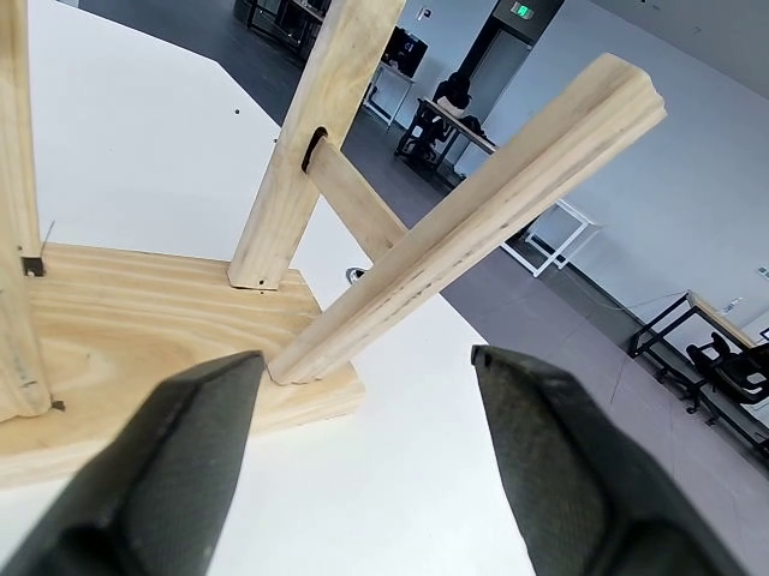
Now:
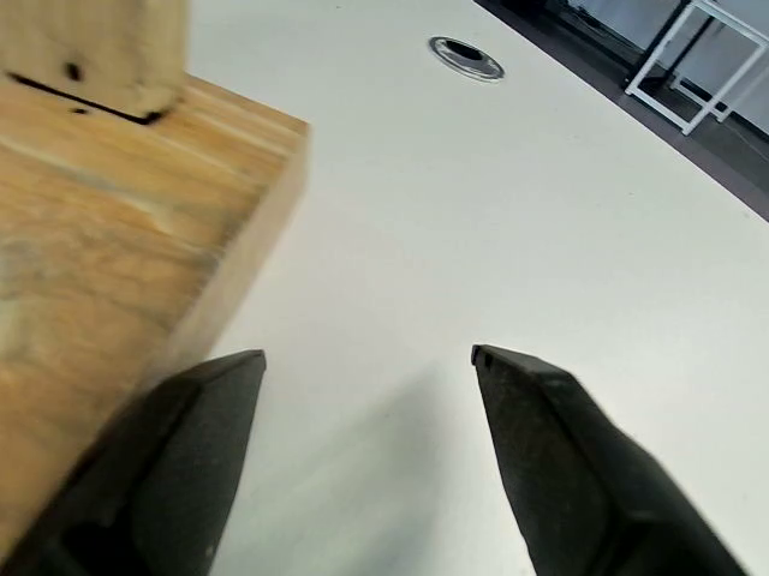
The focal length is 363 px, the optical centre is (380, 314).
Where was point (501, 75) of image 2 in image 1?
hidden
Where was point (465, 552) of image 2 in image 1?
out of view
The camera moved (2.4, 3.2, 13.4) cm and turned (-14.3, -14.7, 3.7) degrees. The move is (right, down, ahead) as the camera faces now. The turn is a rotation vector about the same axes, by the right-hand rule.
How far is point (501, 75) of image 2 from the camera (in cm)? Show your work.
In image 1: hidden, so can't triangulate
Depth ~ 29.5 cm
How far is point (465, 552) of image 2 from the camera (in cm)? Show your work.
In image 1: out of view, so can't triangulate
Depth ~ 10.0 cm
